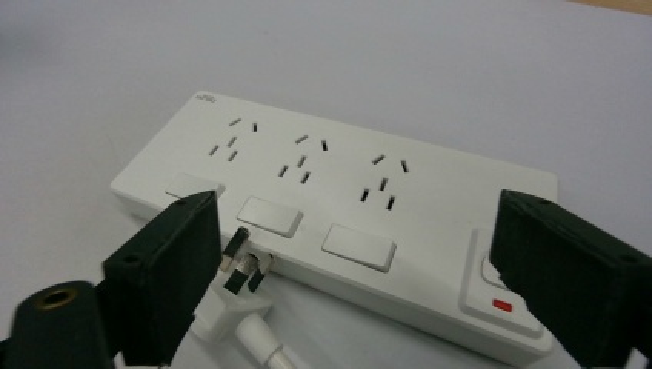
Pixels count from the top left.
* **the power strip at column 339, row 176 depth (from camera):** 6.6 inches.
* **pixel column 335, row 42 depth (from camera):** 11.4 inches.
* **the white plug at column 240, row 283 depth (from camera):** 5.2 inches.
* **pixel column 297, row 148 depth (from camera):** 7.2 inches.
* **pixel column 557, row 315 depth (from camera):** 2.9 inches.
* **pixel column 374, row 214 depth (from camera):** 6.1 inches.
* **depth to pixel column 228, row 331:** 5.0 inches.
